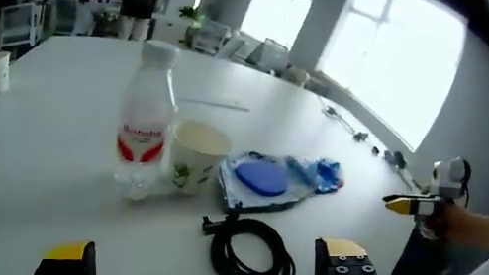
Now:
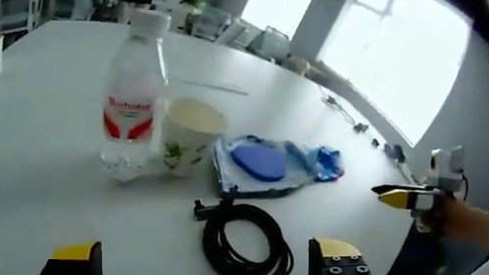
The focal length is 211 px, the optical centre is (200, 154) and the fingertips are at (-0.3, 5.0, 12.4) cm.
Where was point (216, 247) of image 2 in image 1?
[223, 259]
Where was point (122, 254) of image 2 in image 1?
[134, 267]
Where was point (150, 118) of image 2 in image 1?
[161, 143]
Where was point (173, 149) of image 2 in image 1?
[182, 170]
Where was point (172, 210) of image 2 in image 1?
[181, 226]
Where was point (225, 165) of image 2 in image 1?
[229, 183]
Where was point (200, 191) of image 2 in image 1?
[207, 208]
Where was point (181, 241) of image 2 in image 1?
[189, 255]
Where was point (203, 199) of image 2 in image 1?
[210, 215]
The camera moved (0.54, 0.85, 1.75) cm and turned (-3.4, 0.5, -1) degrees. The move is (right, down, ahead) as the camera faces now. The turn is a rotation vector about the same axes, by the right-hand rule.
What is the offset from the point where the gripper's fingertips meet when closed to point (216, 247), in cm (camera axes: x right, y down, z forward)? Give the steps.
Match in image 1: (223, 259)
Lens distortion: too large to triangulate
Depth by eye ≈ 19.5 cm
Right of the camera ≈ 1.6 cm
Down from the camera ≈ 9.2 cm
From the fingertips = (right, down, depth) - fingertips = (1.6, 9.2, 19.5) - (-0.3, 5.0, 12.4) = (1.9, 4.2, 7.1) cm
Between the fingers? no
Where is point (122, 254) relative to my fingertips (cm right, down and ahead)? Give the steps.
Match in image 1: (134, 267)
Lens distortion: too large to triangulate
Depth by eye ≈ 16.8 cm
Right of the camera ≈ -7.2 cm
Down from the camera ≈ 9.2 cm
From the fingertips = (right, down, depth) - fingertips = (-7.2, 9.2, 16.8) - (-0.3, 5.0, 12.4) = (-6.9, 4.2, 4.4) cm
Between the fingers? no
